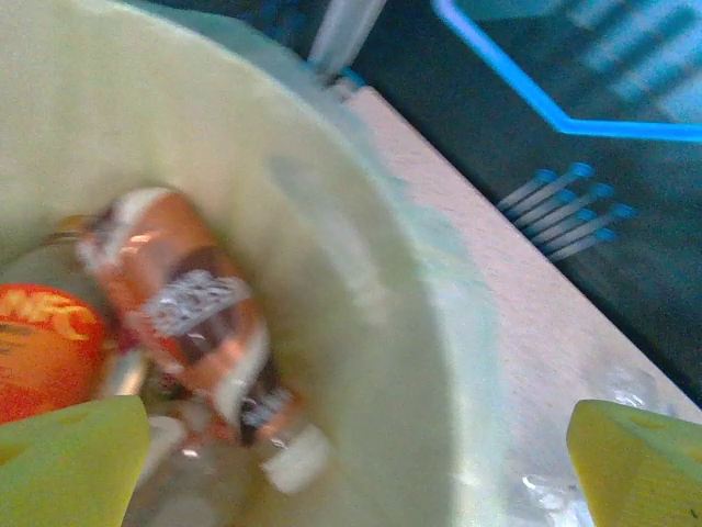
Looking at point x=471, y=234 and point x=177, y=93, what sits nearer the lens is point x=177, y=93.
The photo places point x=203, y=48 at a depth of 152 mm.
The direct distance between point x=203, y=48 and the brown-and-orange labelled bottle at x=187, y=313 works out to 114 mm.
The bin wall at x=362, y=275 lies at roughly 184 mm from the camera.
The brown-and-orange labelled bottle at x=187, y=313 lies at roughly 199 mm from the camera.
